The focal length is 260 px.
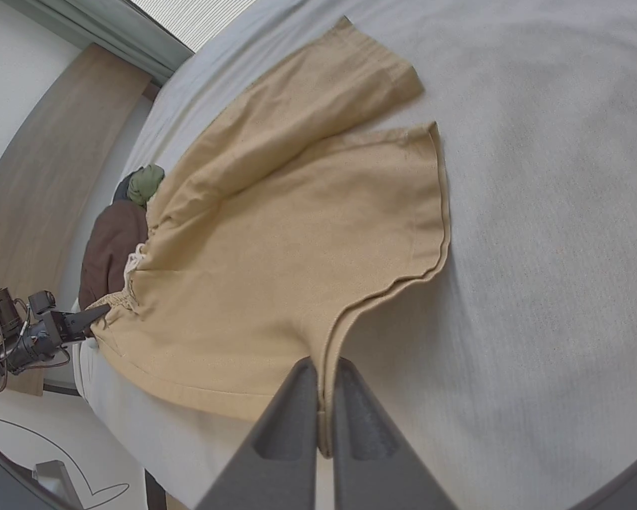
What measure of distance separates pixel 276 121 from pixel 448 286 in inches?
10.04

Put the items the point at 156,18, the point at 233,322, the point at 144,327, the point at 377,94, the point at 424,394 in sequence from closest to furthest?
the point at 424,394, the point at 377,94, the point at 233,322, the point at 144,327, the point at 156,18

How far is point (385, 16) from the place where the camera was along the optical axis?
24.0 centimetres

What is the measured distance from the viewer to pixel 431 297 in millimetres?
148

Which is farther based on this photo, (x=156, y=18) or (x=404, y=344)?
(x=156, y=18)

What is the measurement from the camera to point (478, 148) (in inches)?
5.78

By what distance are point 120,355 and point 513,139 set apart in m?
0.45

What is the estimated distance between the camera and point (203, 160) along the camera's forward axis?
312mm

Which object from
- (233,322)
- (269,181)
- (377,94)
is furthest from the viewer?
(269,181)

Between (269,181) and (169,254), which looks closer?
(269,181)

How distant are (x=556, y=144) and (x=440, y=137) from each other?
80 millimetres

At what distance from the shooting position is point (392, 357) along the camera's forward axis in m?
0.15

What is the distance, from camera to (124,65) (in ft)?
3.01

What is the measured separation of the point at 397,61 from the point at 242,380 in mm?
300

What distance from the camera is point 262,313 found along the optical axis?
20.7cm

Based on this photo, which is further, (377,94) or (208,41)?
(208,41)

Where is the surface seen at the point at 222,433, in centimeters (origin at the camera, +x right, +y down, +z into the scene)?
(-9.0, 17.0, 21.5)

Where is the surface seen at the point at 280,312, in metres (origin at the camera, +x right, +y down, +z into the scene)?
(-0.028, 0.043, 0.195)

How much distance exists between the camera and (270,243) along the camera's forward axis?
226mm

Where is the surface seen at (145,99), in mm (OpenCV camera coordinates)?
(-920, -785, 1062)

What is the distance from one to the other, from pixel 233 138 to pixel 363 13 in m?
0.26

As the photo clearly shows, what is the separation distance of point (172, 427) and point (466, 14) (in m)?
0.56

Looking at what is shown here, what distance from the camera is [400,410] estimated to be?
14.1 centimetres
